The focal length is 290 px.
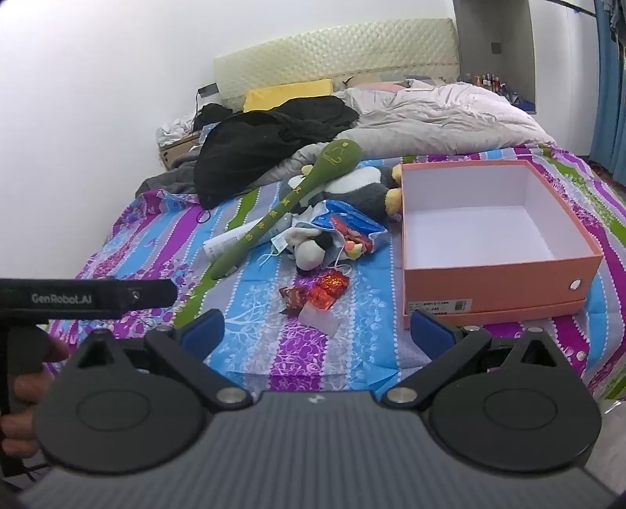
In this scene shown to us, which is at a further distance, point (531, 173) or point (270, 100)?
point (270, 100)

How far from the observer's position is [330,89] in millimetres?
1749

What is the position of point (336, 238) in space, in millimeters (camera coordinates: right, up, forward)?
(34, 6, 539)

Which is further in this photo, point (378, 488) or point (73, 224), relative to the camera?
point (73, 224)

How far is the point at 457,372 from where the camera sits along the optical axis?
0.063 meters

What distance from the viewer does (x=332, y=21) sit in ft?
5.366

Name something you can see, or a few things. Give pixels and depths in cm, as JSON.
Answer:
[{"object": "empty orange box", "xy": [504, 282], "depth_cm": 31.8}, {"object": "small black-and-white plush", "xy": [313, 250], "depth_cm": 52.5}, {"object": "grey-and-white penguin plush", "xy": [364, 188], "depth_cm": 59.1}, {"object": "long green plush stick", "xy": [285, 207], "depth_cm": 62.8}]

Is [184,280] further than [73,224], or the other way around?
[73,224]

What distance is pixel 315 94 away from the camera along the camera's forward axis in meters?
1.751

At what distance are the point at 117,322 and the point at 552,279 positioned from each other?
82.0cm

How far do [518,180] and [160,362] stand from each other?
0.706 meters

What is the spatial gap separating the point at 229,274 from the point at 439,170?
20.21 inches

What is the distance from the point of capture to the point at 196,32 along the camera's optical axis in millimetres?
1693

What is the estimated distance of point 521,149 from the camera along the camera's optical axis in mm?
757

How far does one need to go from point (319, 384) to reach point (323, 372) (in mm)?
18

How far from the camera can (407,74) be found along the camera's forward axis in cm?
175.7

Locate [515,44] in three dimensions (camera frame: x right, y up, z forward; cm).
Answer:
(139.3, 138.7, 132.7)

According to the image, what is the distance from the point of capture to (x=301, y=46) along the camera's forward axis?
1718 mm
